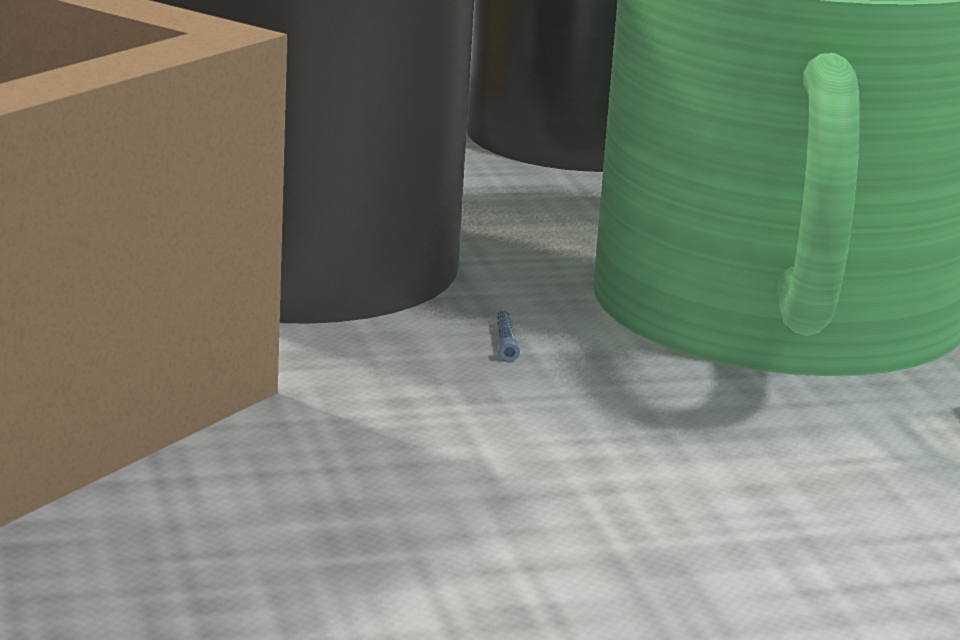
Measured point to point, the spot at pixel (439, 251) and the mug at (743, 182) are 7.6 centimeters apart.
distance from the bolt at (507, 338) to the spot at pixel (575, 579) is roughly 9.7 centimeters
The bolt at (507, 338) appears at a camera distance of 46.2 centimeters.
Comparing the spot at pixel (794, 354) with the spot at pixel (186, 69), the nearer to the camera is the spot at pixel (186, 69).
